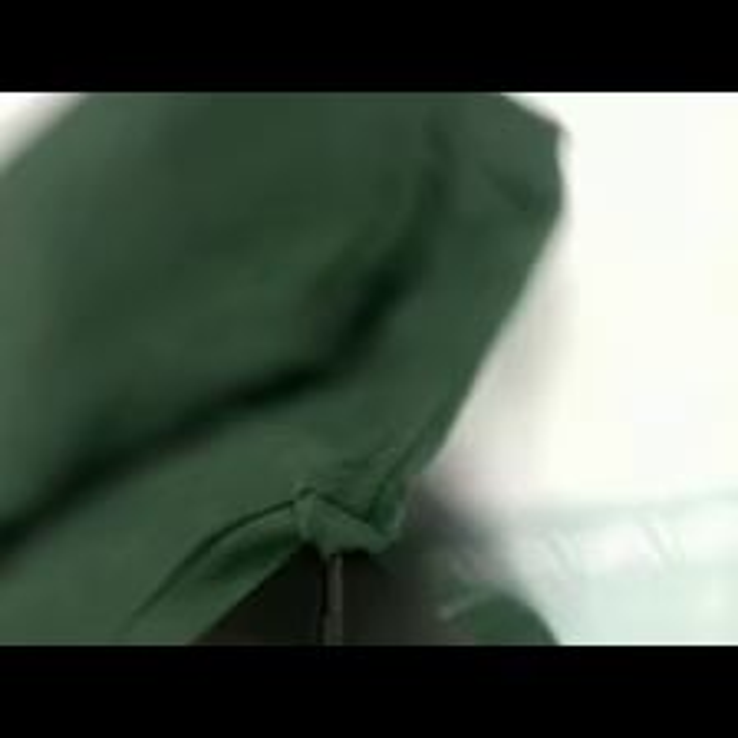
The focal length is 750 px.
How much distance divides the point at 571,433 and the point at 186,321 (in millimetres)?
160

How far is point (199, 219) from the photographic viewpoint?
30.7cm

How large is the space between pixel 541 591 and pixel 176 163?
0.225 metres

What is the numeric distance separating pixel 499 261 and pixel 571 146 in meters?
0.049

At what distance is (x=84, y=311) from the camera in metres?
0.317

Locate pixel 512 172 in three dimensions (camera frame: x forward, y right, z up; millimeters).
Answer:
(287, 73, 90)

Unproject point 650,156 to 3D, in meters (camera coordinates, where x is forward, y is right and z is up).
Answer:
(0.274, 0.119, 0.092)

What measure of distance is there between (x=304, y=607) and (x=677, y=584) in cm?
19.4

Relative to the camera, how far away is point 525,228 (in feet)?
0.947

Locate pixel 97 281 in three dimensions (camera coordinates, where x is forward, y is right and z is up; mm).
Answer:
(316, -93, 54)

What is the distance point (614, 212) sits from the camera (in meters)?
0.281

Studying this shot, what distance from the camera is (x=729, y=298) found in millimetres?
270

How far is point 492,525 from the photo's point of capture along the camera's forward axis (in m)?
0.304

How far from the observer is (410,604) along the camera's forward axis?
5.90 inches

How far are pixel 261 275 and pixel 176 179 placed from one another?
0.172ft

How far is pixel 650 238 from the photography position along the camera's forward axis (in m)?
0.277

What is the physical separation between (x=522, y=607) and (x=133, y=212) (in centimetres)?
22.4

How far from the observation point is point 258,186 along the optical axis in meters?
0.302
